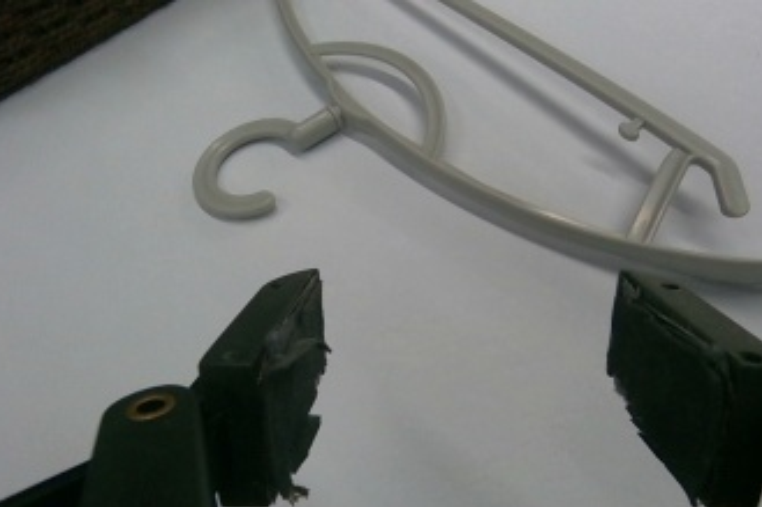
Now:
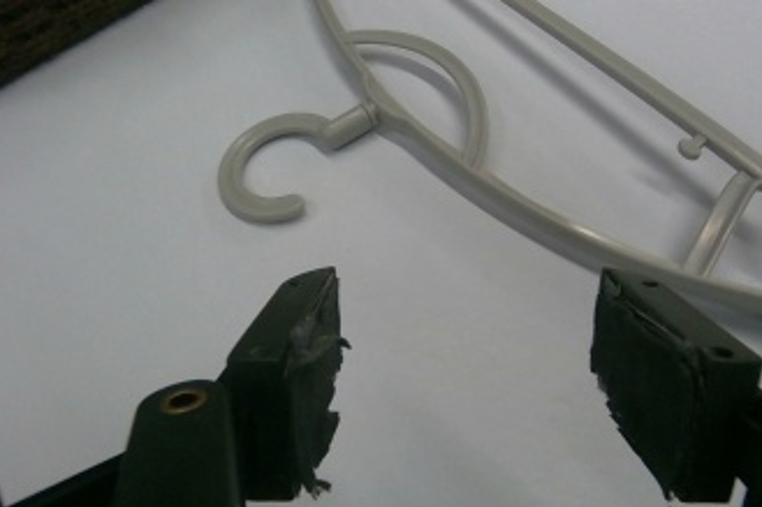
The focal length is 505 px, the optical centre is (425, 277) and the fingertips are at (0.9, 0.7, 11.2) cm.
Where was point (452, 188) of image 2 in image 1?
[415, 180]
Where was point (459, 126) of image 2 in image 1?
[419, 124]
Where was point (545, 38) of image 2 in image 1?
[497, 42]
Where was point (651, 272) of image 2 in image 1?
[602, 243]
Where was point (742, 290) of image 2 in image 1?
[682, 253]
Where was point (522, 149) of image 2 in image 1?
[478, 142]
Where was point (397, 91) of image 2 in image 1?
[360, 94]
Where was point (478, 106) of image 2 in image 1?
[436, 105]
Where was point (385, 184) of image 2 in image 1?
[352, 179]
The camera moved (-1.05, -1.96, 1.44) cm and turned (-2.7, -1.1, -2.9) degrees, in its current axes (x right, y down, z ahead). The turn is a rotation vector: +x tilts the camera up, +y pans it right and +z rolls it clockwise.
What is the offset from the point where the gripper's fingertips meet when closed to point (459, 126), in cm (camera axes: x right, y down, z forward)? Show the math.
In image 1: (419, 124)
Lens distortion: small
Corrected for the turn = (419, 124) rotated by (2.7, 1.1, 2.9) degrees = (437, 98)
Parallax in y = 98 - 126 = -28 px
Pixels from centre = 98 - 277 = -179 px
Depth = (focal length × move down - pixels from centre × move ahead) / parallax = (505 × (-1.96) - (-179) × 1.44) / (-28) = (-989.8 - (-257.76)) / (-28) = -732.04 / (-28) = 26.1 cm
Right of the camera = (x - centre x) × depth / focal length = (459 - 425) × 26.1 / 505 = 1.8 cm
Down from the camera = (y - centre y) × depth / focal length = (126 - 277) × 26.1 / 505 = -7.8 cm
Offset = (right, down, depth) - fingertips = (1.8, -7.8, 26.1) - (0.9, 0.7, 11.2) = (0.9, -8.5, 14.9) cm
Between the fingers? no
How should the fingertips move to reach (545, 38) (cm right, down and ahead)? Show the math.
In image 1: (497, 42)
Lens distortion: small
Corrected for the turn = (497, 42) rotated by (2.7, 1.1, 2.9) degrees = (521, 16)
Parallax in x = 521 - 545 = -24 px
Pixels from centre = 521 - 425 = 96 px
Depth = (focal length × move right - pixels from centre × move ahead) / parallax = (505 × (-1.05) - 96 × 1.44) / (-24) = (-530.25 - 138.24) / (-24) = -668.49 / (-24) = 27.9 cm
Right of the camera ≈ 6.7 cm
Down from the camera ≈ -13.3 cm
Offset = (right, down, depth) - fingertips = (6.7, -13.3, 27.9) - (0.9, 0.7, 11.2) = (5.8, -14.0, 16.7) cm
Between the fingers? no
